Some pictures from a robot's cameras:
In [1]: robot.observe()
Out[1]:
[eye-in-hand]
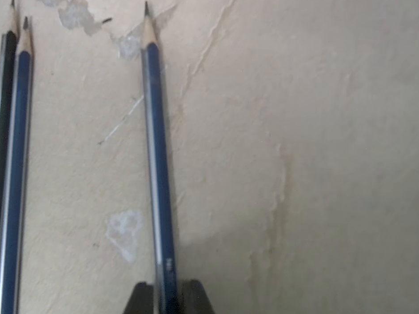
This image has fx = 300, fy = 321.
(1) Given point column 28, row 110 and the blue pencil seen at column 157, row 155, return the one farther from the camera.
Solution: I'd go with point column 28, row 110.
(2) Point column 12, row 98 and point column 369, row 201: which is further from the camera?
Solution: That's point column 12, row 98.
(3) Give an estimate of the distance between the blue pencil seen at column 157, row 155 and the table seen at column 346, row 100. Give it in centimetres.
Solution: That's roughly 6.1 cm.
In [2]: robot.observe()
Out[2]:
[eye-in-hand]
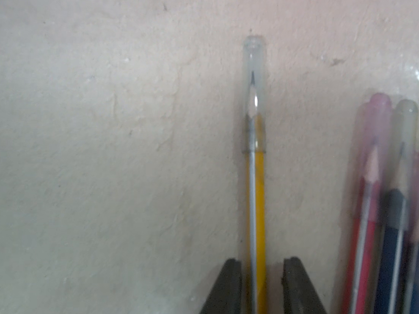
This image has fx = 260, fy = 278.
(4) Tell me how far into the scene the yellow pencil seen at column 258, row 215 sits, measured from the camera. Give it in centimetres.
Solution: Approximately 10.1 cm.
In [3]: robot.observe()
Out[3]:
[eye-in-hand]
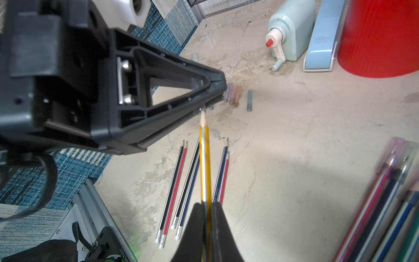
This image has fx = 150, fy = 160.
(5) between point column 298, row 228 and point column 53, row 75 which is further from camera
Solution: Point column 298, row 228 is the more distant one.
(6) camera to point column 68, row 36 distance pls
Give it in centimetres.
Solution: That's 7.0 cm.
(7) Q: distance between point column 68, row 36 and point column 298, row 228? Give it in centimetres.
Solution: About 25.5 cm.
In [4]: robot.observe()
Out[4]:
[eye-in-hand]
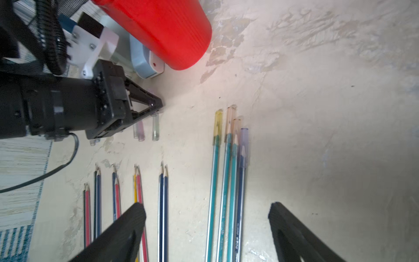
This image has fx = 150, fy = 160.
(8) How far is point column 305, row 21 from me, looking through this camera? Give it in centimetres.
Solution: Looks like 19.6 cm.
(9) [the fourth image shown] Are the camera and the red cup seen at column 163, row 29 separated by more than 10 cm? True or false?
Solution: True
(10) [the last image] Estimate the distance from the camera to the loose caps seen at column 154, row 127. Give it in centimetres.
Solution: Roughly 27.3 cm from the viewpoint.
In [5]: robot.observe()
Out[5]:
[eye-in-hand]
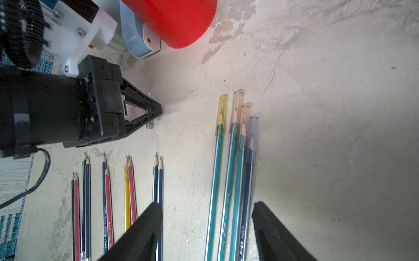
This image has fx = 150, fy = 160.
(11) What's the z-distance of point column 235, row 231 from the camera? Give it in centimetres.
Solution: The depth is 15.4 cm.
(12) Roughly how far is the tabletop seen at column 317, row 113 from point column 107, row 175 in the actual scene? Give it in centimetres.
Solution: It's about 32.0 cm.
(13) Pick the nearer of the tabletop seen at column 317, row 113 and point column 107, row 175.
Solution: The tabletop seen at column 317, row 113 sits closer.
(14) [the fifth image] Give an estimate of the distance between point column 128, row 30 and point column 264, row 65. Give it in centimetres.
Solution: Straight line: 21.0 cm.
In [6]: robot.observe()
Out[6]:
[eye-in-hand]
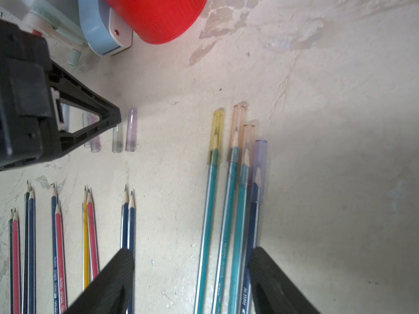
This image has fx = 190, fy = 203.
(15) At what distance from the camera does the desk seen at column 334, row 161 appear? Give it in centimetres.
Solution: Its depth is about 15.1 cm.
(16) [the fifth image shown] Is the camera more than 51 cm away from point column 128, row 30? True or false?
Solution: False
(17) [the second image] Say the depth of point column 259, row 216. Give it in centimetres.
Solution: 10.1 cm from the camera.
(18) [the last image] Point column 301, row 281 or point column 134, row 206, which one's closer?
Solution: Should be point column 301, row 281.
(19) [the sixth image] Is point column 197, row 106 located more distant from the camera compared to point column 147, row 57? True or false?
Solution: False
